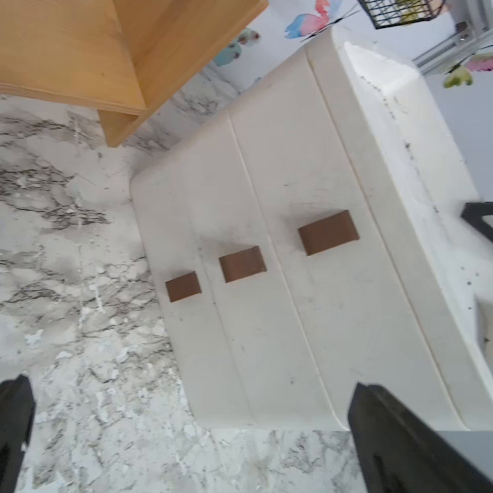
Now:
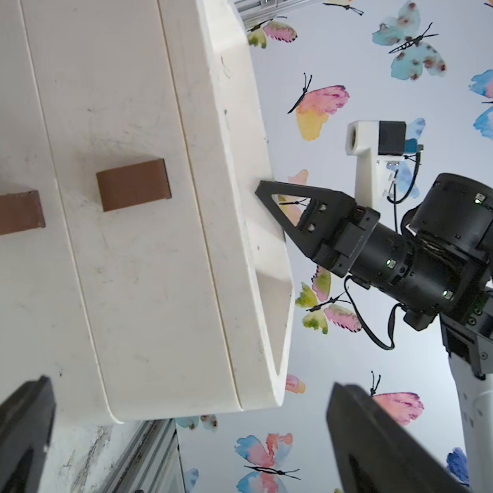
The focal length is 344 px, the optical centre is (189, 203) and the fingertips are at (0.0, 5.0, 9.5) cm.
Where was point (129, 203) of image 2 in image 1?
[326, 247]
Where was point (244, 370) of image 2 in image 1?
[459, 387]
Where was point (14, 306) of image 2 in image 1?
[252, 330]
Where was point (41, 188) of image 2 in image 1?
[260, 244]
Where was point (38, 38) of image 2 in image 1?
[246, 145]
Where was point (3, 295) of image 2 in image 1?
[245, 322]
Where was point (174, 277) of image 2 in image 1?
[372, 302]
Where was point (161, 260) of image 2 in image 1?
[359, 289]
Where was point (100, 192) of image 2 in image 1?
[302, 242]
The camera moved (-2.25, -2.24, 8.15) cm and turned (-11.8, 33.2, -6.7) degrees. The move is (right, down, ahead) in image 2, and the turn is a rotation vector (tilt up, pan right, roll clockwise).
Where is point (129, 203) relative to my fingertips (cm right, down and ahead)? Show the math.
Match in image 1: (326, 247)
Lens distortion: small, but non-square pixels can throw off triangulation
Estimated depth: about 17.2 cm
Right of the camera = (x - centre x) * depth / focal length = (129 - 189) * 17.2 / 344 = -3.0 cm
Down from the camera = (y - centre y) * depth / focal length = (203 - 203) * 17.2 / 344 = 0.0 cm
Offset = (right, down, depth) - fingertips = (-3.0, 0.0, 17.2) - (0.0, 5.0, 9.5) = (-3.0, -5.0, 7.7) cm
Would closing now pinch that exact spot? no
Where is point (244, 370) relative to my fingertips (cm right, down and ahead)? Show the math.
Match in image 1: (459, 387)
Lens distortion: small
Corrected for the turn = (459, 387) rotated by (11.8, -33.2, 6.7) degrees = (197, 289)
Shift in y = 289 - 370 = -81 px
Pixels from centre = 289 - 203 = 86 px
Depth = (focal length * move down - pixels from centre * move ahead) / shift = (344 * (-2.24) - 86 * 8.15) / (-81) = (-770.56 - 700.9) / (-81) = -1471.46 / (-81) = 18.2 cm
Right of the camera: about 2.9 cm
Down from the camera: about 8.2 cm
Offset = (right, down, depth) - fingertips = (2.9, 8.2, 18.2) - (0.0, 5.0, 9.5) = (2.9, 3.2, 8.7) cm
Would closing now pinch that exact spot? no
